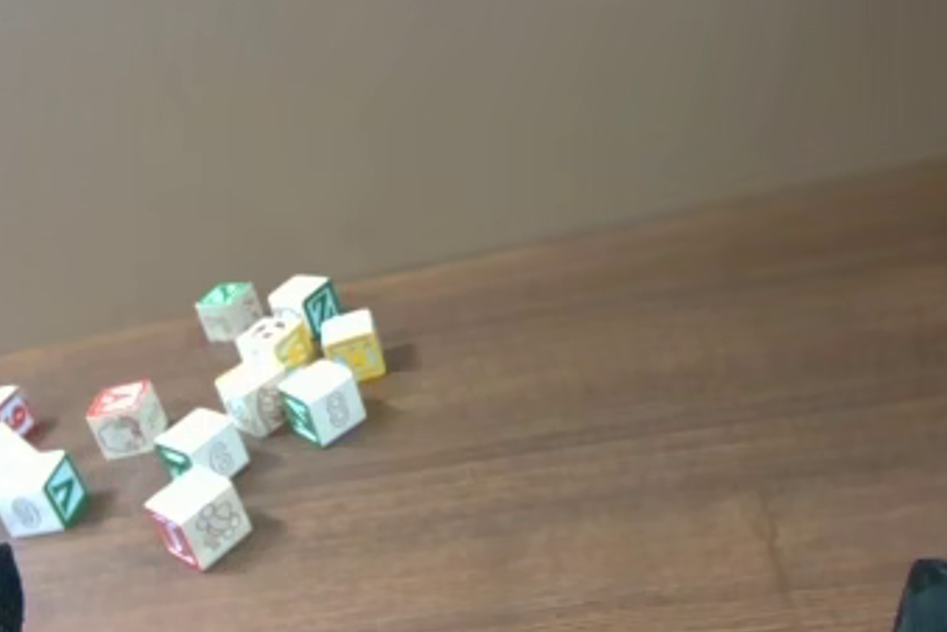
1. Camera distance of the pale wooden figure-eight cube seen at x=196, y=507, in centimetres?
39.6 cm
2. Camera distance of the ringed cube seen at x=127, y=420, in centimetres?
49.6 cm
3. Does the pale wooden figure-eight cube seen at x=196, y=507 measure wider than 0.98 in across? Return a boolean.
true
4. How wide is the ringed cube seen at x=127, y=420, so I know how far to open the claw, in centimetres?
3.7 cm
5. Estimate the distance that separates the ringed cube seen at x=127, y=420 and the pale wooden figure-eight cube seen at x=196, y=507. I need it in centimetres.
12.2 cm
